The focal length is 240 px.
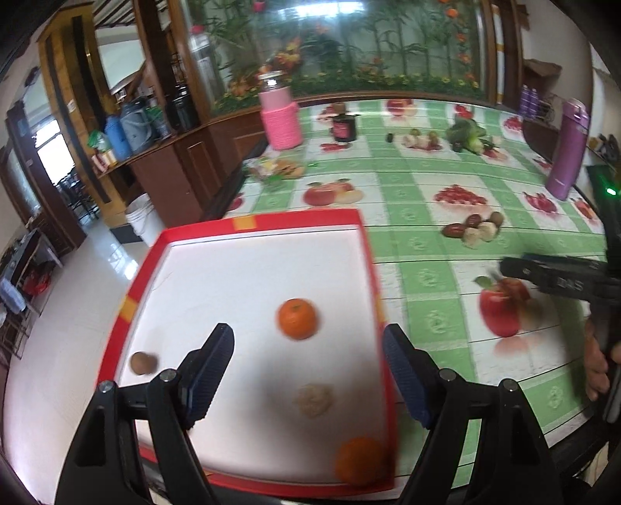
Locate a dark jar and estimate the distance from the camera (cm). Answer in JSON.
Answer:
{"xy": [344, 129], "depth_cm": 45.8}

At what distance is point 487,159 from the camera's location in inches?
14.61

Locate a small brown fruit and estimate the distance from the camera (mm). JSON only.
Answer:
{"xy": [143, 363], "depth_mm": 167}

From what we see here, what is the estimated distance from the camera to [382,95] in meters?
0.987

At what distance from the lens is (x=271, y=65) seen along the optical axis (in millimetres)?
961

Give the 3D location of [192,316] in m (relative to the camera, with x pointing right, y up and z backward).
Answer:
(-0.116, -0.054, -0.216)

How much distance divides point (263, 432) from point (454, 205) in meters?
0.342

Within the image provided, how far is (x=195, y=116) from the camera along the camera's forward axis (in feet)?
3.669

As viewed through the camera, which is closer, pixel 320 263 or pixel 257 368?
pixel 257 368

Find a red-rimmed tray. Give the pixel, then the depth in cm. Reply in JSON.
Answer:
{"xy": [248, 223], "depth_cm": 27.5}

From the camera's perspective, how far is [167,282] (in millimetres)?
252

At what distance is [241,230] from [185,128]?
4.323 feet

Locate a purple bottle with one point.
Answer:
(566, 152)

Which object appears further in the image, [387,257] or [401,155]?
[401,155]

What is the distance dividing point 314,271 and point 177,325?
15.1 cm

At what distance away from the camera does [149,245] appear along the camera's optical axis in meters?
1.671

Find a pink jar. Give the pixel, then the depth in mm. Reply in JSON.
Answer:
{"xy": [279, 117], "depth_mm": 435}

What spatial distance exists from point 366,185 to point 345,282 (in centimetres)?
18.9

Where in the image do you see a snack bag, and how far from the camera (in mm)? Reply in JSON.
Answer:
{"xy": [276, 169], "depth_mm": 352}

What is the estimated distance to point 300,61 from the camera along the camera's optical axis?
3.118 ft

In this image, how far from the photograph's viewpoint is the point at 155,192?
4.478 ft

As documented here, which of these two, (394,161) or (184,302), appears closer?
(184,302)

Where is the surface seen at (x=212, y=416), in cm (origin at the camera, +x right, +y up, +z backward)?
(-7.6, -12.1, -14.9)
